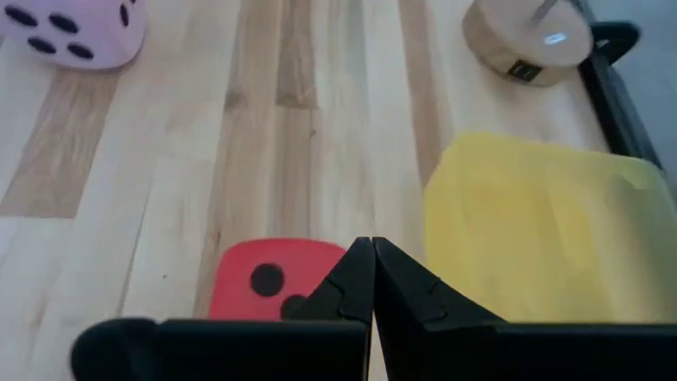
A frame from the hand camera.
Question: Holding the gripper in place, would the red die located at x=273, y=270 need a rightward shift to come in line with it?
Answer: yes

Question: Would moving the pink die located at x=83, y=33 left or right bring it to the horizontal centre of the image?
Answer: right

